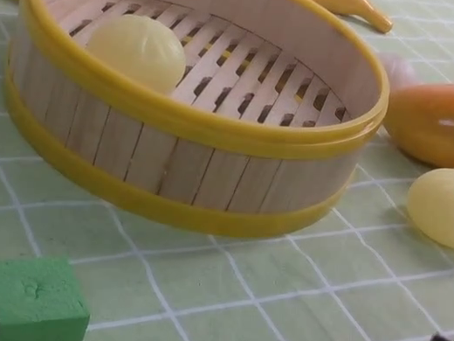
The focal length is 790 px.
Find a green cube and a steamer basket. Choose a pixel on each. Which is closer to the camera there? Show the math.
Green cube: at (27, 314), depth ≈ 27.9 cm
Steamer basket: at (225, 156), depth ≈ 37.4 cm
Compare the depths: 27.9 < 37.4
Closer: green cube
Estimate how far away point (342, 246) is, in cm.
42.4
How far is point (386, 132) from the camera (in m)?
0.55
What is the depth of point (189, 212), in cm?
39.2
